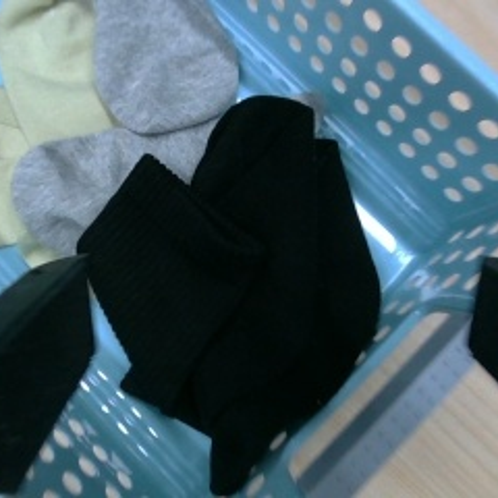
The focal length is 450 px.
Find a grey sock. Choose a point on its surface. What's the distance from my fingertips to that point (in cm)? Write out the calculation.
Where the fingertips would meet: pixel (277, 275), depth ≈ 11.2 cm
Grey sock: pixel (164, 54), depth ≈ 22.6 cm
Forward = object depth - fingertip depth = 22.6 - 11.2 = 11.4 cm
Right of the fingertips ≈ -4.7 cm
Down from the fingertips ≈ -10.4 cm
Total distance = √(forward² + right² + down²) = √(11.4² + (-4.7)² + (-10.4)²) = 16.1 cm
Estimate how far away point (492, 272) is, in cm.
8.7
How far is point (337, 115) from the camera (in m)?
0.229
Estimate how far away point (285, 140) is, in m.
0.201
